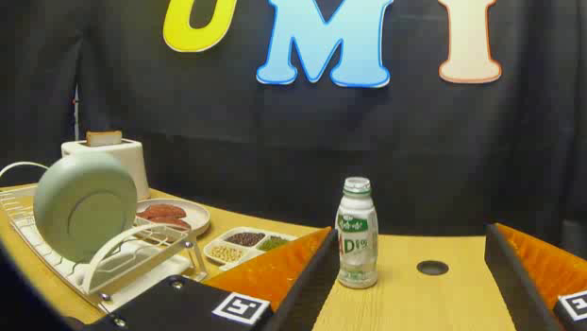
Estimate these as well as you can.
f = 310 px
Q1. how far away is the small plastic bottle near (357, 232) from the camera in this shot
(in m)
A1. approx. 0.399 m

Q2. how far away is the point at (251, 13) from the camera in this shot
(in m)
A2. approx. 0.765 m

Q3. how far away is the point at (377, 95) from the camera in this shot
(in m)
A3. approx. 0.693 m

